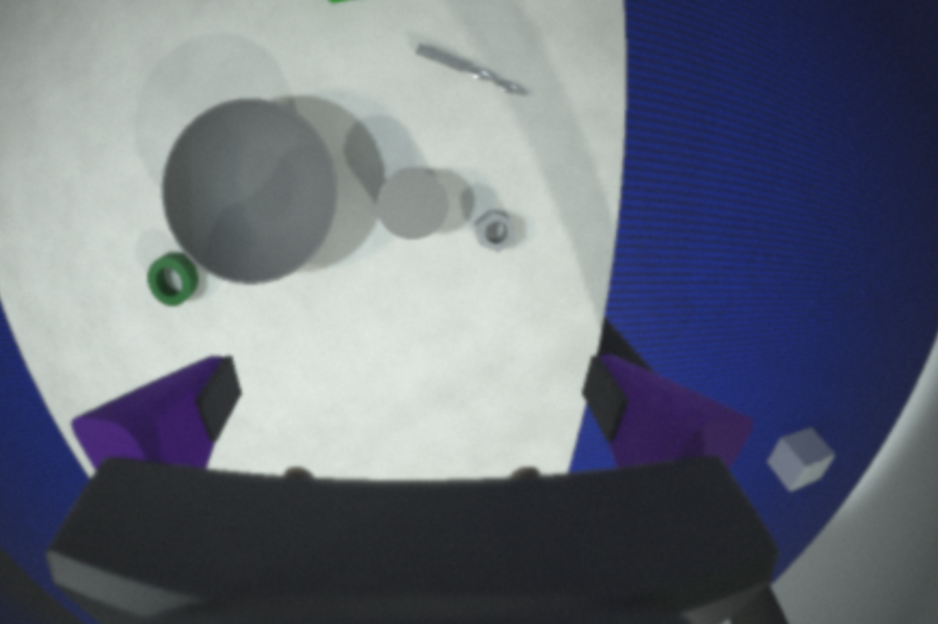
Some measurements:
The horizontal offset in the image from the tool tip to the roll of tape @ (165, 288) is 25.5 cm left.
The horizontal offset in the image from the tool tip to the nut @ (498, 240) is 7.7 cm right.
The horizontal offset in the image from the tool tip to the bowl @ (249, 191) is 14.5 cm left.
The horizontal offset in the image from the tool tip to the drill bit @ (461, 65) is 4.0 cm right.
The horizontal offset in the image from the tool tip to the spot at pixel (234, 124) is 14.7 cm left.
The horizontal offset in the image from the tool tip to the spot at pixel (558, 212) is 13.5 cm right.
